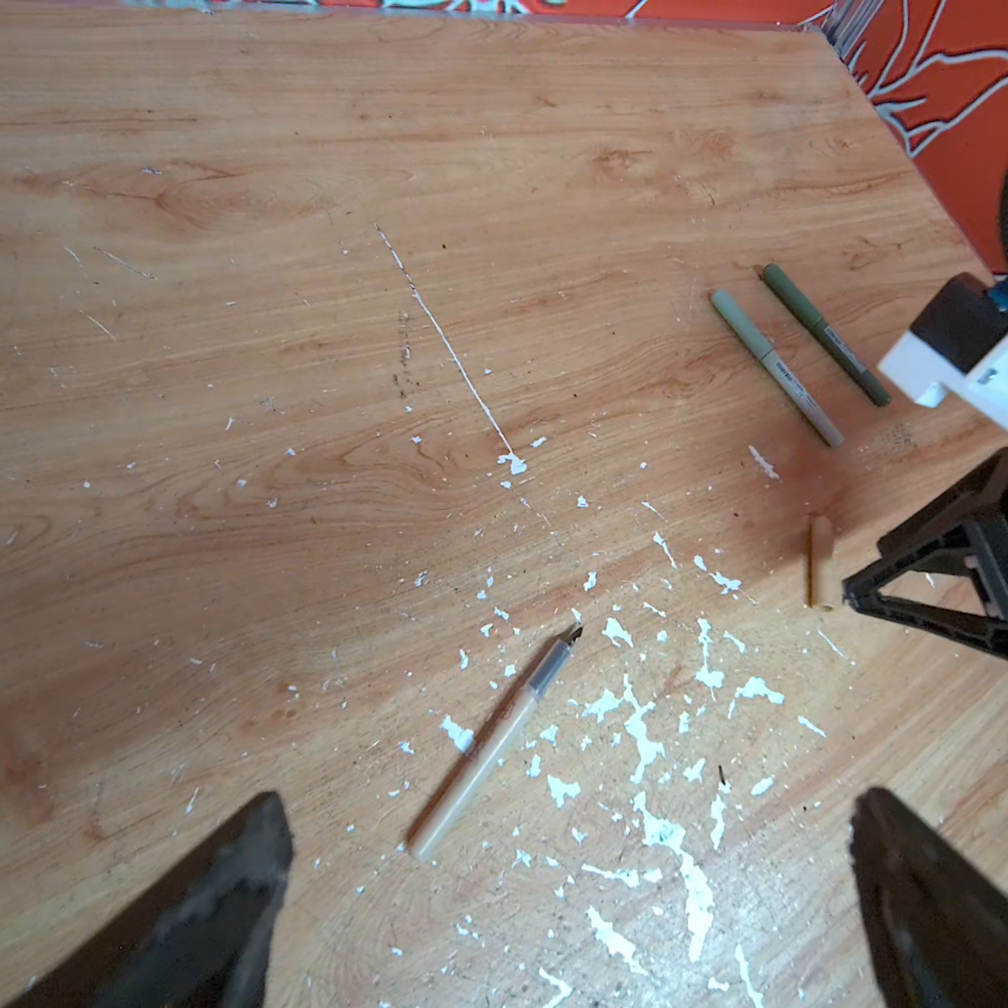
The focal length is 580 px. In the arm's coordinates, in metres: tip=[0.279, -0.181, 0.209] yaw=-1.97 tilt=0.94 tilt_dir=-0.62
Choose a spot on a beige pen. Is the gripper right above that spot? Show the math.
Beige pen: pixel (489, 744)
Spot straight below the gripper: (437, 799)
Error right in the picture ≈ 0.022 m
Error up in the picture ≈ 0.021 m
Picture right, in the arm's axes = (cos(yaw), sin(yaw)) = (cos(-1.97), sin(-1.97)) = (-0.389, -0.921)
Picture up, in the arm's axes = (-sin(yaw), cos(yaw)) = (0.921, -0.389)
Move = error right × picture right + error up × picture up = 0.022 × (-0.389, -0.921) + 0.021 × (0.921, -0.389) = (0.011, -0.028) m
Goal = tip + move = (0.279, -0.181) + (0.011, -0.028) = (0.290, -0.209) m
Length of the move = √(0.011² + (-0.028)²) = 0.030 m
Lined up (within 0.02 m)? 0.030 ≥ 0.02, so no
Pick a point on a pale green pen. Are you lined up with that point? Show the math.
Pale green pen: pixel (777, 367)
Spot straight below the gripper: (437, 799)
Error right in the picture ≈ 0.219 m
Error up in the picture ≈ 0.262 m
Picture right, in the arm's axes = (cos(yaw), sin(yaw)) = (cos(-1.97), sin(-1.97)) = (-0.389, -0.921)
Picture up, in the arm's axes = (-sin(yaw), cos(yaw)) = (0.921, -0.389)
Move = error right × picture right + error up × picture up = 0.219 × (-0.389, -0.921) + 0.262 × (0.921, -0.389) = (0.156, -0.304) m
Goal = tip + move = (0.279, -0.181) + (0.156, -0.304) = (0.435, -0.485) m
Length of the move = √(0.156² + (-0.304)²) = 0.342 m
Lined up (within 0.02 m)? 0.342 ≥ 0.02, so no
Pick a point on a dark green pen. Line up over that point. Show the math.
Dark green pen: pixel (825, 335)
Spot straight below the gripper: (437, 799)
Error right in the picture ≈ 0.271 m
Error up in the picture ≈ 0.302 m
Picture right, in the arm's axes = (cos(yaw), sin(yaw)) = (cos(-1.97), sin(-1.97)) = (-0.389, -0.921)
Picture up, in the arm's axes = (-sin(yaw), cos(yaw)) = (0.921, -0.389)
Move = error right × picture right + error up × picture up = 0.271 × (-0.389, -0.921) + 0.302 × (0.921, -0.389) = (0.173, -0.367) m
Goal = tip + move = (0.279, -0.181) + (0.173, -0.367) = (0.452, -0.548) m
Length of the move = √(0.173² + (-0.367)²) = 0.406 m
Lined up before the move (within 0.02 m)? 0.406 ≥ 0.02, so no
